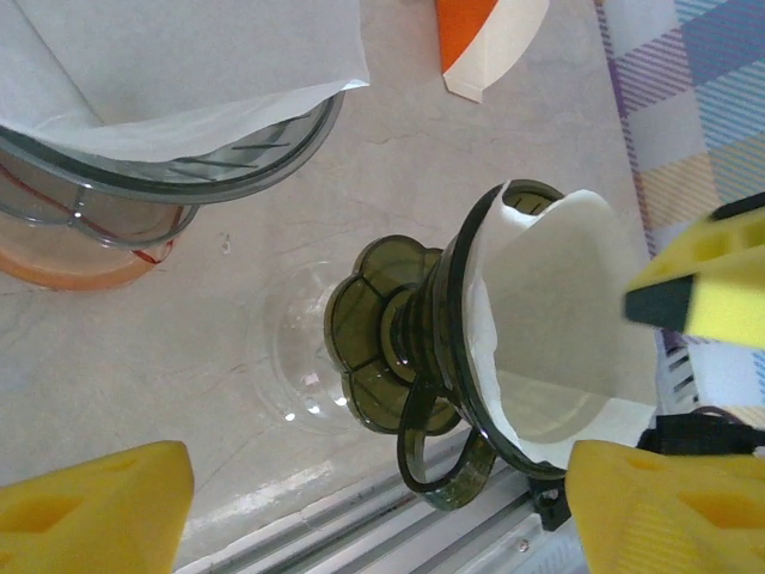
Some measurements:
The approach-axis offset between the TCP and the round holder seen at (395, 334) is 11.2 cm.
The distance between the lens and the white paper filter seen at (564, 370) is 19.7 cm.
Lining my fingers up with the round holder seen at (395, 334) takes a sideways move of 0.8 cm right.
Aligning the TCP with the white paper filter seen at (564, 370) requires a shift to the right.
